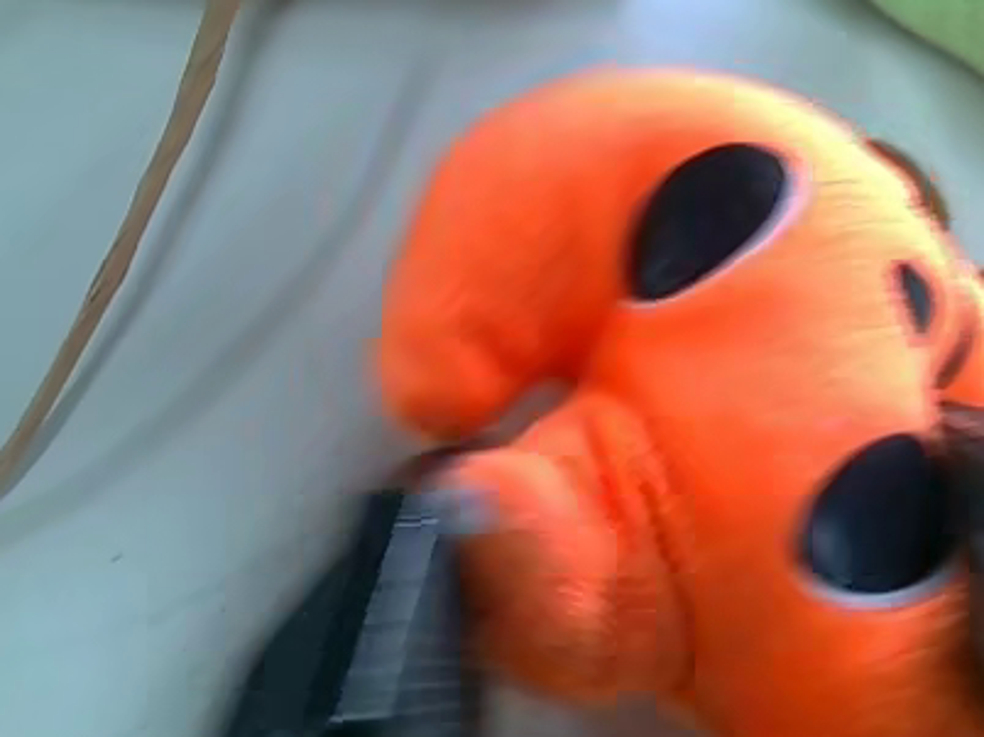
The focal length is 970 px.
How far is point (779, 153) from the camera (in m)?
0.097
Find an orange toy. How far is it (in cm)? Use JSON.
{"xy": [752, 437], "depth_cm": 8.6}
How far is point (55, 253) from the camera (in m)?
0.124
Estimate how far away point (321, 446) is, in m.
0.116
